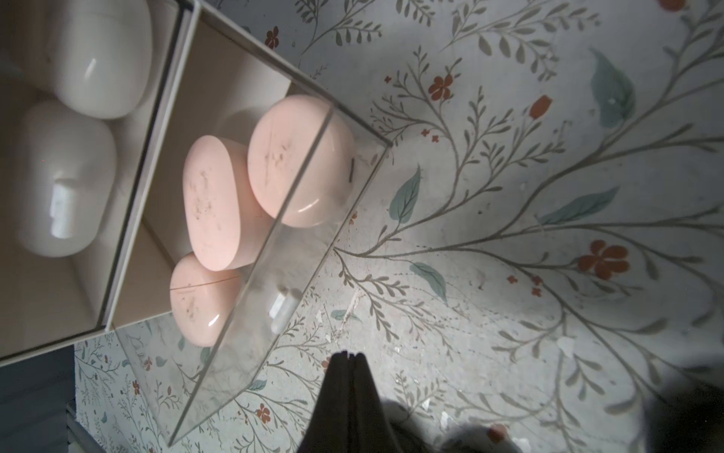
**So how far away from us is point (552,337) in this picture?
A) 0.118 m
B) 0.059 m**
A)

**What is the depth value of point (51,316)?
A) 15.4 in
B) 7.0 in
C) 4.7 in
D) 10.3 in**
C)

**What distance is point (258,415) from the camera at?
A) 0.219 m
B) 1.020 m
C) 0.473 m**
A)

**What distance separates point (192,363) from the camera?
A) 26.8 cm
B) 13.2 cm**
A)

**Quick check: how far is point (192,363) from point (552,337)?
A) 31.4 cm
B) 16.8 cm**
A)

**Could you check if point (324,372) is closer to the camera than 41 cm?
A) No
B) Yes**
B)

